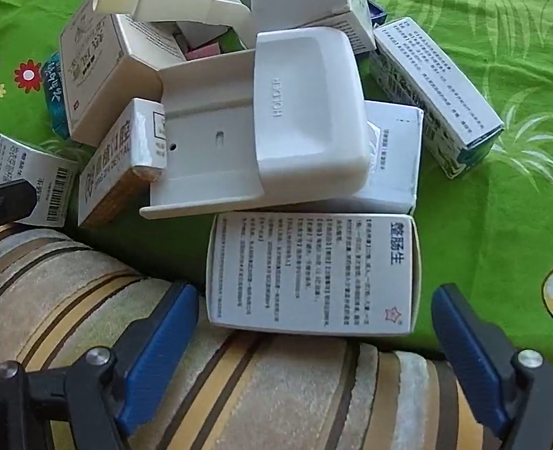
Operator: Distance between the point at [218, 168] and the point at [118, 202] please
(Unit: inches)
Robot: 2.0in
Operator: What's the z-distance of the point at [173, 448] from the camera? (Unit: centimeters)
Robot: 8.7cm
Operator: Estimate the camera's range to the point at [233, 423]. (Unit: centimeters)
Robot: 9.5cm
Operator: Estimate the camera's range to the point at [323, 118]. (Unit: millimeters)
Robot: 101mm
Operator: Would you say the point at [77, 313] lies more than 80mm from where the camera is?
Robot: yes
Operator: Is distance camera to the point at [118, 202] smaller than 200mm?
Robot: yes
